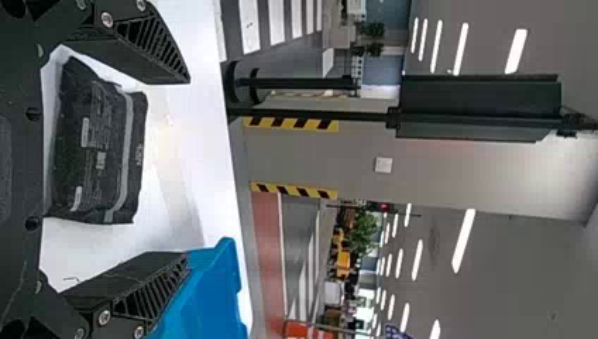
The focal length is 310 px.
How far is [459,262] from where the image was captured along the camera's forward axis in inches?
186.69

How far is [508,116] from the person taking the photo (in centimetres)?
144.1

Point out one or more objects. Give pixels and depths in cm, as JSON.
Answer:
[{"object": "packet", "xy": [95, 144], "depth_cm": 25.8}]

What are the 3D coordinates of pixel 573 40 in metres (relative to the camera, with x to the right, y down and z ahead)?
(2.438, -1.142, 2.697)

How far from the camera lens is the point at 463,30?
5.458 m

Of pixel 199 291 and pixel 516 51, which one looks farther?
pixel 516 51

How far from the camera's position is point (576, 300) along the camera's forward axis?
2444 mm

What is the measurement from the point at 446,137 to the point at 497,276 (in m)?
2.945

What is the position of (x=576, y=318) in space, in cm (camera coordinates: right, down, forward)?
(222.2, 120.6, 243.6)

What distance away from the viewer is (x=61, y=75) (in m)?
0.248

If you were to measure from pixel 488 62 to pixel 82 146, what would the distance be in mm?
5220

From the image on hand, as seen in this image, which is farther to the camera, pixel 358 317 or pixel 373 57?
pixel 373 57

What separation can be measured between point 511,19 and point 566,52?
1.358 m

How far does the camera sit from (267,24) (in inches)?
116.01

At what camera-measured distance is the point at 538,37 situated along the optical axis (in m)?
3.212

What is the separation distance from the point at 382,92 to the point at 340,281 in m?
6.677

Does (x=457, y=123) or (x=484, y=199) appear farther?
(x=484, y=199)

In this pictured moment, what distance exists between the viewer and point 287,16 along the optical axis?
354.2 cm
